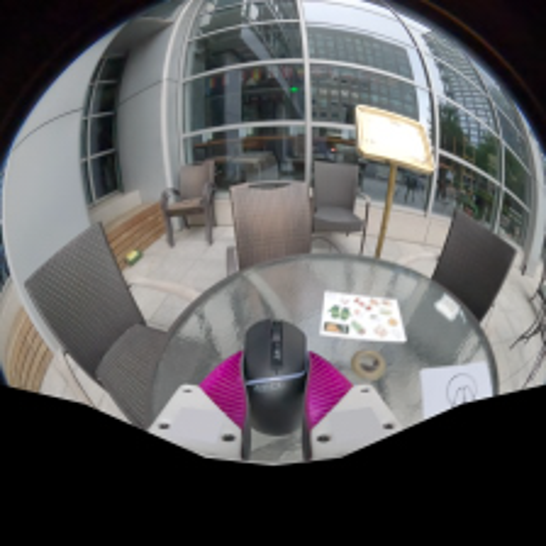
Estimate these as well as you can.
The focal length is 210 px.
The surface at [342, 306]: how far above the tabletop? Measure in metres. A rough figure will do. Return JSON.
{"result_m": 0.00}

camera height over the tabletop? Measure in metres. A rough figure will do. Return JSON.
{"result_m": 0.38}

